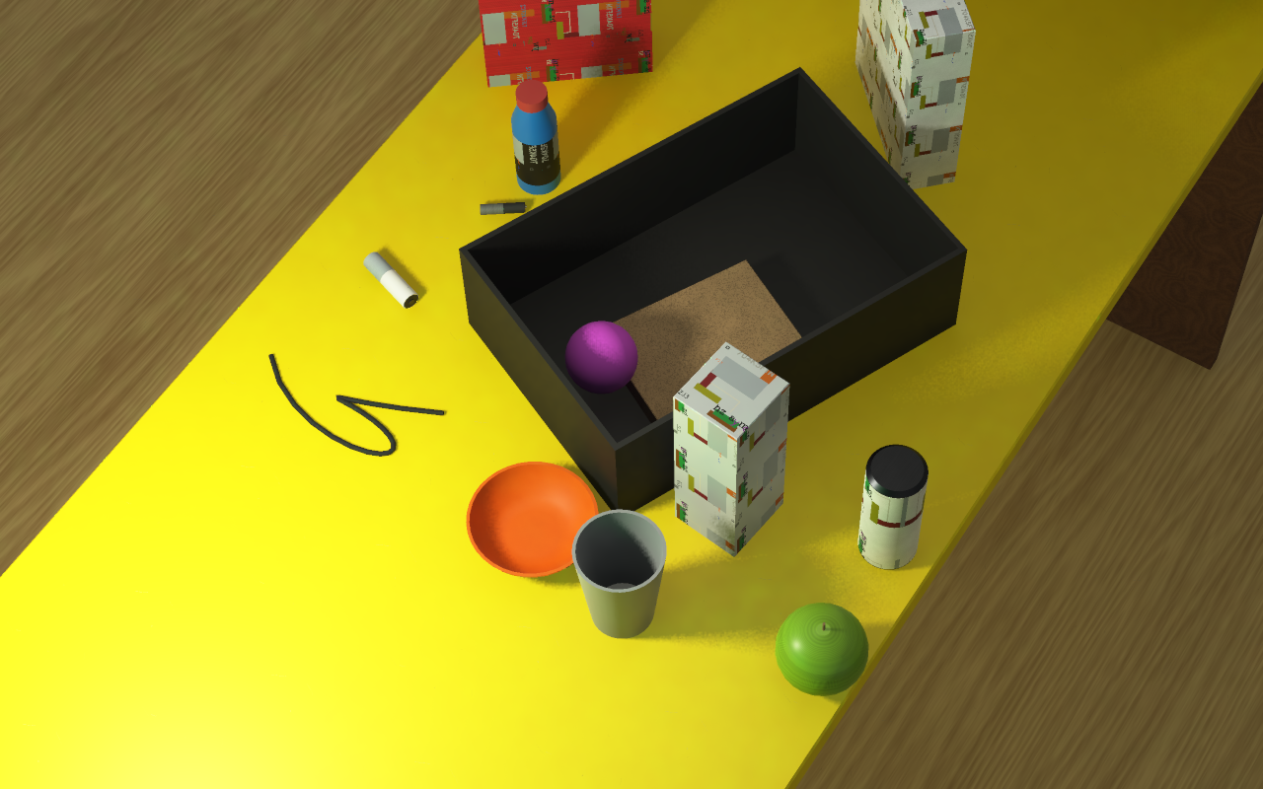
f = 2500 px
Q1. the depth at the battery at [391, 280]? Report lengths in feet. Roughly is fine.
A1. 8

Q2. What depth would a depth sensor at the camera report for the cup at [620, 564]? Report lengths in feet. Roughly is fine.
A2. 7

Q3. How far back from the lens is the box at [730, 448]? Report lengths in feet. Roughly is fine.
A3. 7

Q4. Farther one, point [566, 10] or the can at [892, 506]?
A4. point [566, 10]

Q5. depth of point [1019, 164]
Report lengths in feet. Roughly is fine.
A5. 8

